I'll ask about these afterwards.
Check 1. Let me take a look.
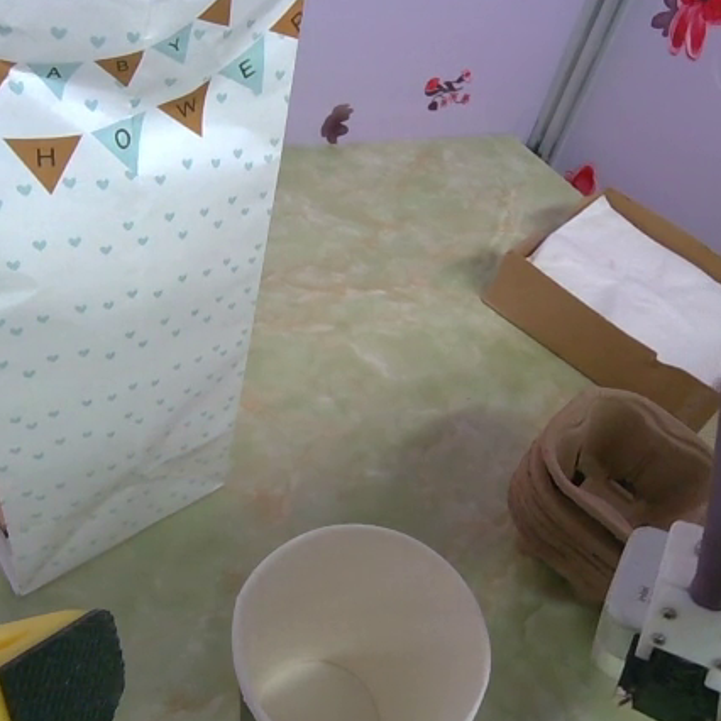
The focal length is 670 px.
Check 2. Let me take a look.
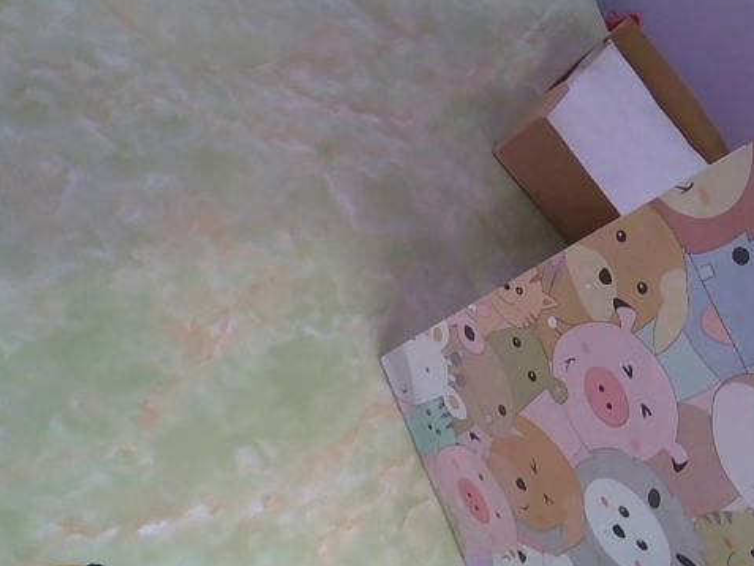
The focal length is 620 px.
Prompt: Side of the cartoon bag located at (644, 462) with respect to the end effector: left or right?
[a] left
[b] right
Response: b

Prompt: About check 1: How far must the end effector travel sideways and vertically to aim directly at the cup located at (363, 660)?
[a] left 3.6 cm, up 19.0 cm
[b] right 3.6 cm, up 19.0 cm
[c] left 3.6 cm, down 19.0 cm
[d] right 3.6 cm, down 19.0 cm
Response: c

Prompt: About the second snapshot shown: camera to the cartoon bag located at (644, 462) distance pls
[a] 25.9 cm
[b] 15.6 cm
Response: a

